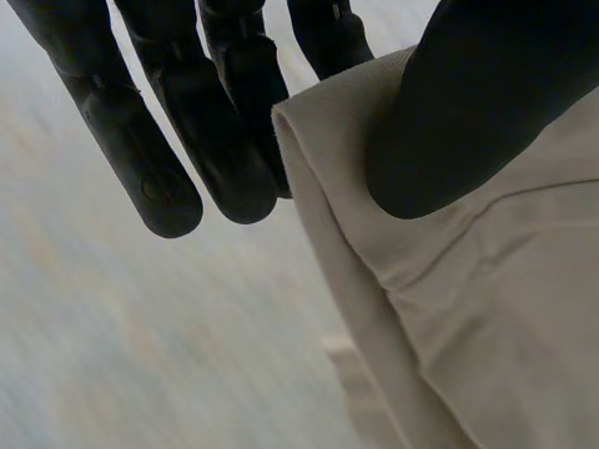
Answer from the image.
The estimated depth of pixel <14, 46> from the camera is 63.4 cm.
The z-distance from the camera to pixel <292, 69> is 65.4 cm.
The estimated distance from pixel <292, 69> to pixel <236, 261> is 26.9 cm.
The range from the camera to pixel <206, 265> is 58.0 cm.
